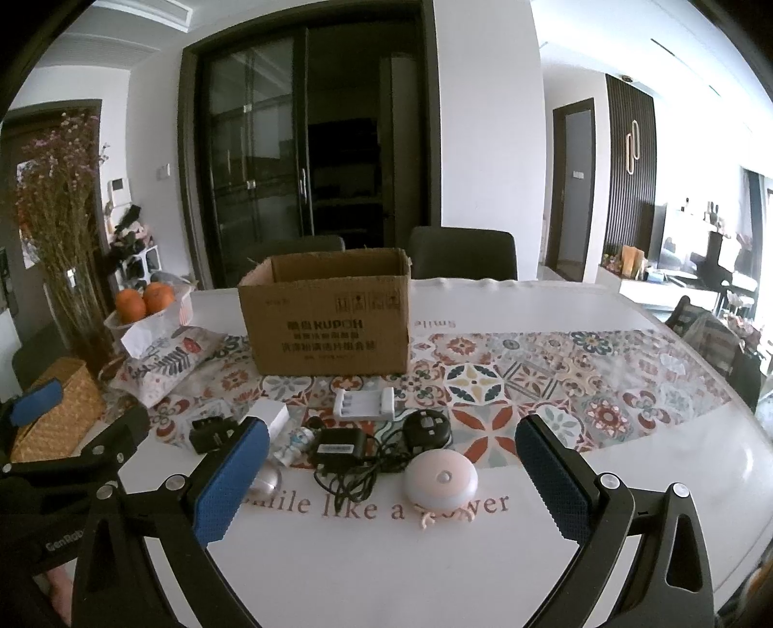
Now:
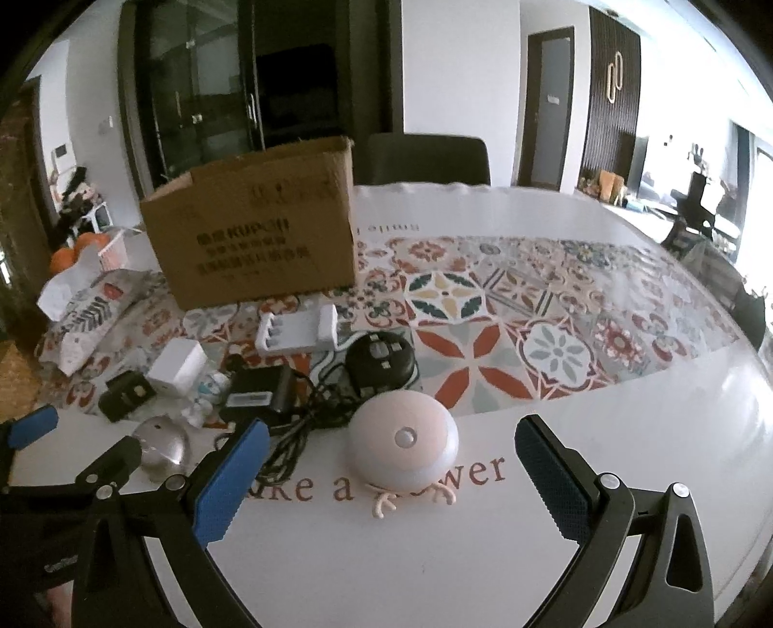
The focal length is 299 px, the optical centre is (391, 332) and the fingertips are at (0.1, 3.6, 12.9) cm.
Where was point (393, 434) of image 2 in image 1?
[435, 474]
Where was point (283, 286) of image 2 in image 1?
[351, 369]
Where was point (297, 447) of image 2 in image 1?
[371, 480]
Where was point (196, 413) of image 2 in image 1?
[287, 456]
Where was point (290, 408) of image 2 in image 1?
[364, 457]
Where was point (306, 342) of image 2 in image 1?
[371, 413]
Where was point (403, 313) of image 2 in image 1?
[442, 396]
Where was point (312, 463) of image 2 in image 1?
[378, 495]
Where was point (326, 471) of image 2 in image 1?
[387, 500]
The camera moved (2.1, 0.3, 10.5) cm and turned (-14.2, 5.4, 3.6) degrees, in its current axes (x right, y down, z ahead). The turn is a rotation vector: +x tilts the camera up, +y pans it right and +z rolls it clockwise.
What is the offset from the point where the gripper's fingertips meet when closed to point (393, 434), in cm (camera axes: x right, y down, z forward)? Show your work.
Same point in image 1: (435, 474)
Lens distortion: too large to triangulate
Depth by eye ≈ 16.5 cm
Right of the camera ≈ 0.1 cm
Down from the camera ≈ 5.8 cm
From the fingertips = (right, down, depth) - fingertips = (0.1, 5.8, 16.5) - (0.1, 3.6, 12.9) = (0.0, 2.2, 3.6) cm
Between the fingers? no
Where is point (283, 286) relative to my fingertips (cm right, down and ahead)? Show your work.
Same point in image 1: (351, 369)
Lens distortion: too large to triangulate
Depth by eye ≈ 30.2 cm
Right of the camera ≈ -11.5 cm
Down from the camera ≈ -4.9 cm
From the fingertips = (right, down, depth) - fingertips = (-11.5, -4.9, 30.2) - (0.1, 3.6, 12.9) = (-11.6, -8.5, 17.3) cm
Between the fingers? no
